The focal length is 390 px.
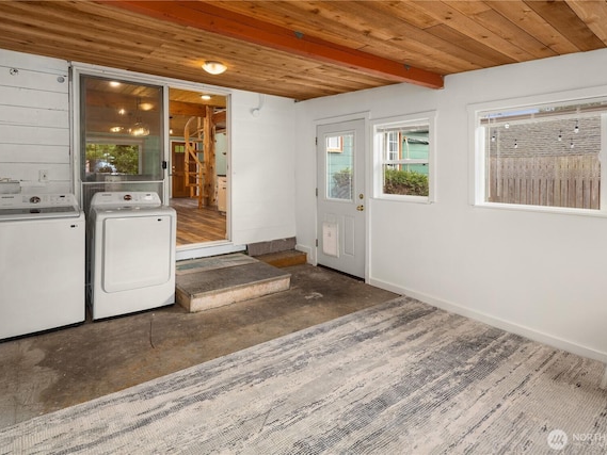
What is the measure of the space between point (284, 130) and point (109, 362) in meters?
3.75

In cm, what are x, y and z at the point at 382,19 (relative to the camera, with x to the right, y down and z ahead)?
(47, -125, 235)

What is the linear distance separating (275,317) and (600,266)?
8.56 feet

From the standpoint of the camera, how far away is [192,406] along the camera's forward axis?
2272mm

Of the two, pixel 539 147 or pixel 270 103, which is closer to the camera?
pixel 539 147

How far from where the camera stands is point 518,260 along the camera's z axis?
3.30m

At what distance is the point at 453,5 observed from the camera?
6.93 ft

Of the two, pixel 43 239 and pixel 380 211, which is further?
pixel 380 211

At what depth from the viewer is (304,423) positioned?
2129 millimetres

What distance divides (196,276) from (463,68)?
3286 mm

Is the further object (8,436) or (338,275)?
(338,275)

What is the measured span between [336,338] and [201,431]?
1.41m

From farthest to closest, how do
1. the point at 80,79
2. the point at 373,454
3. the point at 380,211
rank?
the point at 380,211
the point at 80,79
the point at 373,454

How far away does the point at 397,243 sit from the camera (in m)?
4.33

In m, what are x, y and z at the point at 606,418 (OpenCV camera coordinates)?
(1.71, 1.08, 2.20)

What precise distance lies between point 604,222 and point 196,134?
11076 millimetres

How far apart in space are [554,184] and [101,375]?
3668 millimetres

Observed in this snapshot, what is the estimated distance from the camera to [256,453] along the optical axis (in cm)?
190

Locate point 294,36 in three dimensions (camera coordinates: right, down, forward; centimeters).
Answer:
(-6, -128, 262)

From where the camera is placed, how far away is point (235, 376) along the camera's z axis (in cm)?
260

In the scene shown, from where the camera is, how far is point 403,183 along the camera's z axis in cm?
441

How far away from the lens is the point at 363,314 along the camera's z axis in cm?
370

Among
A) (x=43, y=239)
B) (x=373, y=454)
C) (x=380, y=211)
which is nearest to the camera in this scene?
(x=373, y=454)
